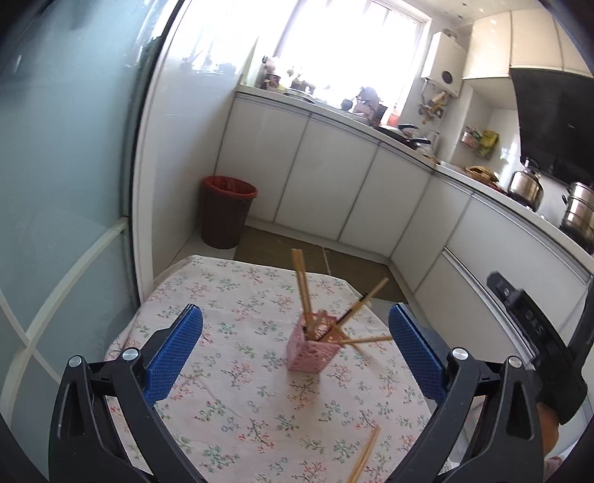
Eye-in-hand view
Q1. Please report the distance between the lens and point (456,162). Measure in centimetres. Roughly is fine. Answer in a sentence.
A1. Relative to the camera, point (456,162) sits at a depth of 133 cm.

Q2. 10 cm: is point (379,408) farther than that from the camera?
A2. yep

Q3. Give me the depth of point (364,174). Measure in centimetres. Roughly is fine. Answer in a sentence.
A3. The camera is separated from point (364,174) by 118 cm.

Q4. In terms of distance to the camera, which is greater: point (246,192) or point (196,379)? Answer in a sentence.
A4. Of the two, point (246,192) and point (196,379), the farther is point (246,192).

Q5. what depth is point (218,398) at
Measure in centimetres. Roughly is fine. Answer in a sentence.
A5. Point (218,398) is at a depth of 29 cm.

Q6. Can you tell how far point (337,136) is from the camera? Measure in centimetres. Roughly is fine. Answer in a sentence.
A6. The camera is separated from point (337,136) by 108 cm.

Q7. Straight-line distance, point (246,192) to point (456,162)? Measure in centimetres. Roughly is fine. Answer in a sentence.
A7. Between point (246,192) and point (456,162), the distance is 150 cm.

